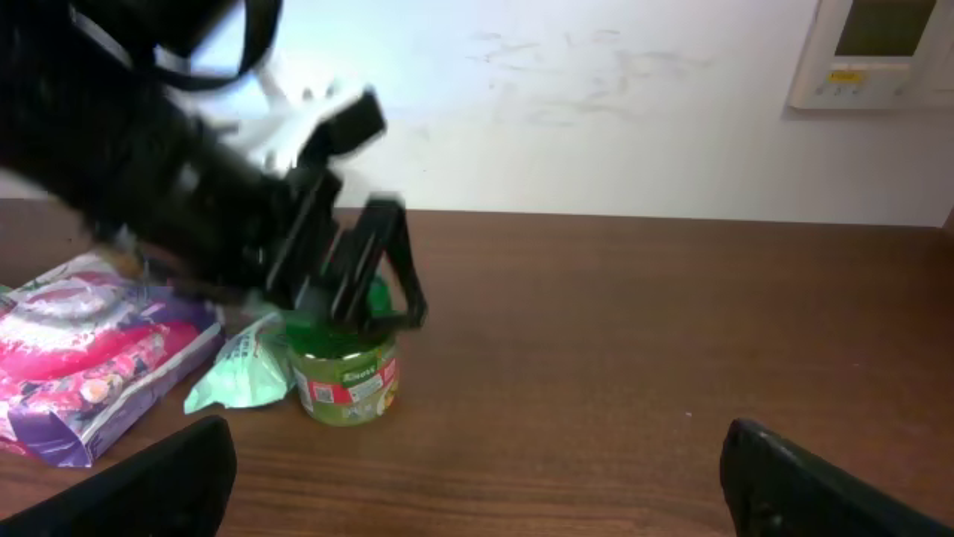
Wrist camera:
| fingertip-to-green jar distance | 20.8 cm. |
